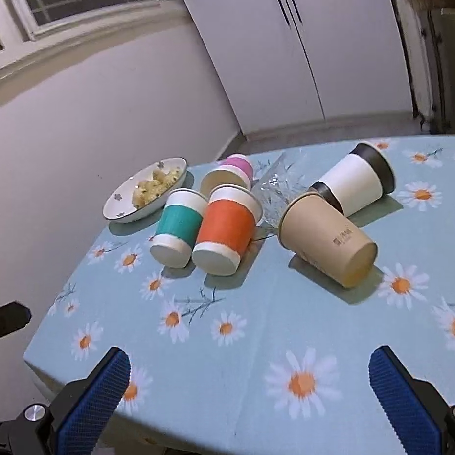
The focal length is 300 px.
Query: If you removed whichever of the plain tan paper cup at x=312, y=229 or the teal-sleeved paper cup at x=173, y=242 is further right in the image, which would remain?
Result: The teal-sleeved paper cup
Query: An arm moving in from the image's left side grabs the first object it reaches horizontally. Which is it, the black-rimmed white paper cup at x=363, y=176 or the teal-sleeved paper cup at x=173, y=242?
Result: The teal-sleeved paper cup
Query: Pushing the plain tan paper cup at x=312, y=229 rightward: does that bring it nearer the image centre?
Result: No
